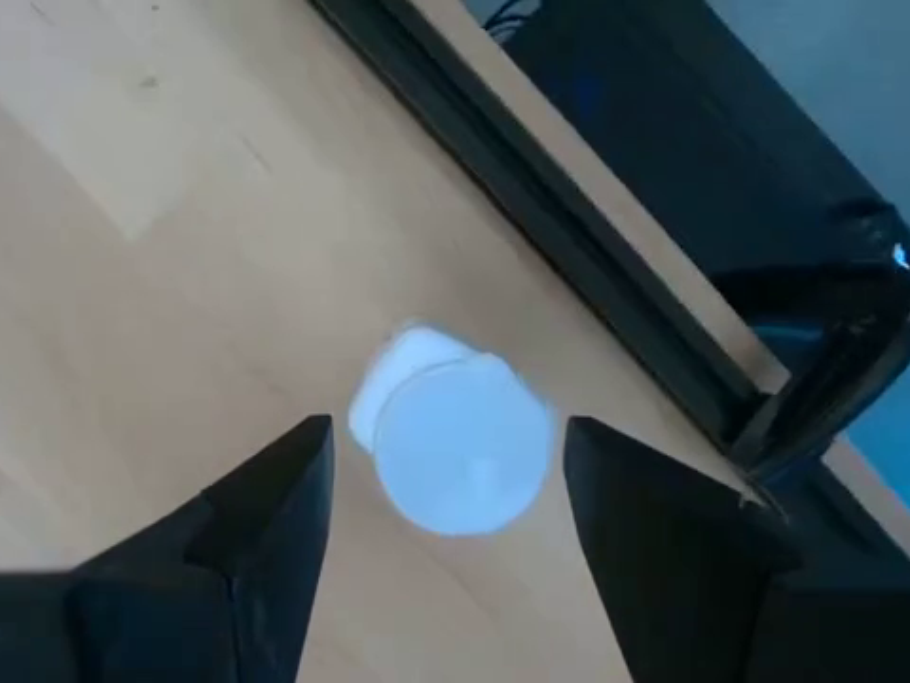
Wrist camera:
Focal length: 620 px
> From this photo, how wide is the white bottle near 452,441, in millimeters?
Around 52 millimeters.
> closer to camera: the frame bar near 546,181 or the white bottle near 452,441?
The white bottle.
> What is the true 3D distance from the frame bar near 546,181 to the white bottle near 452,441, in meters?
Around 0.096 meters.
